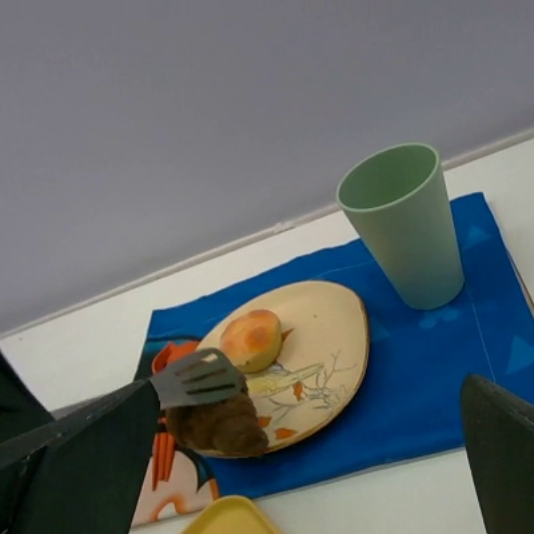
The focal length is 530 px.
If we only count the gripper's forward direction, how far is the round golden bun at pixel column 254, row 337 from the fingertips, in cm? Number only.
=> 22.5
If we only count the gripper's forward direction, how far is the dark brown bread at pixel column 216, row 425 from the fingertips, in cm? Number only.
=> 11.8
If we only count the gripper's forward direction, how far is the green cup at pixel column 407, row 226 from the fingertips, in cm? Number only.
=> 23.3
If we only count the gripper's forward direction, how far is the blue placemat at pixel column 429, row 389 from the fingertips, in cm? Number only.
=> 14.5
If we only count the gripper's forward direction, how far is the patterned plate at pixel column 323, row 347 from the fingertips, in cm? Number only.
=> 21.5
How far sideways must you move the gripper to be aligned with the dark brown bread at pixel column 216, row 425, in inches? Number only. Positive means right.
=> -3.0
